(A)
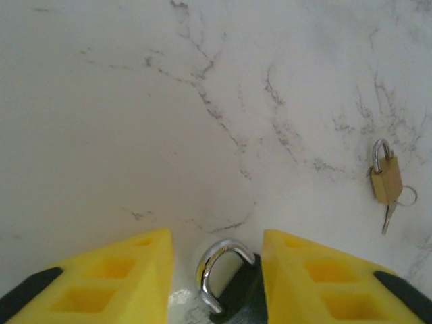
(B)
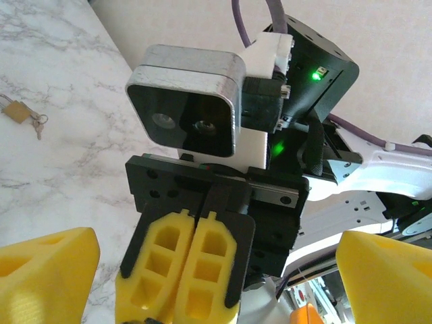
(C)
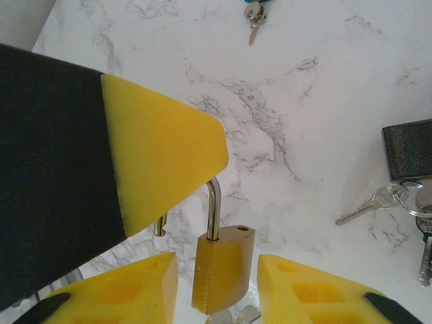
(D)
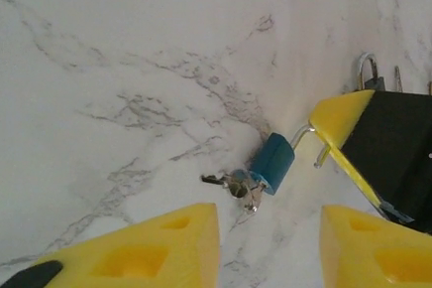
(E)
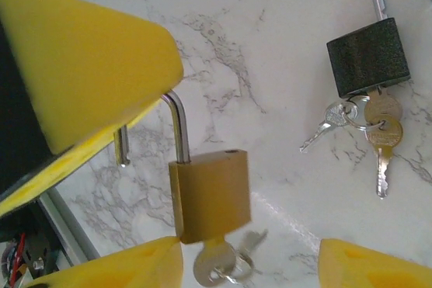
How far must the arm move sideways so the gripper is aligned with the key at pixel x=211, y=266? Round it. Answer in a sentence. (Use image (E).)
Centering the tool tip on the key at pixel x=211, y=266 calls for a sideways translation of 1 centimeter to the left.
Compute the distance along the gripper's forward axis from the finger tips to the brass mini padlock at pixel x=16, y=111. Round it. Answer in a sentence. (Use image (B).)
Moving straight along its axis, the tool tip reaches the level of the brass mini padlock at pixel x=16, y=111 after 26 centimeters.
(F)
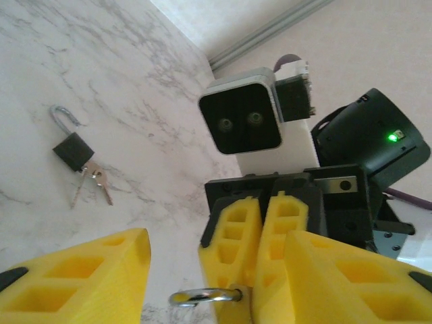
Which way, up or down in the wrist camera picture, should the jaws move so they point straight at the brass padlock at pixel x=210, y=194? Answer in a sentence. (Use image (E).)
To line up on the brass padlock at pixel x=210, y=194, the camera view shows the gripper should go up.
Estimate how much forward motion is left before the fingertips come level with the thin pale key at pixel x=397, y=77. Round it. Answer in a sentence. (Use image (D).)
Measured along the approach axis, the fingertips are short of the thin pale key at pixel x=397, y=77 by 22 centimeters.
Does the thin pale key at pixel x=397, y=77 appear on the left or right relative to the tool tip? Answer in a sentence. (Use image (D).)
The lateral correction needed for the thin pale key at pixel x=397, y=77 is to the right.
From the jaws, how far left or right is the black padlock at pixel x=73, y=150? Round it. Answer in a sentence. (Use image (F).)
To line the gripper up with the black padlock at pixel x=73, y=150, it needs to move 13 centimeters to the left.
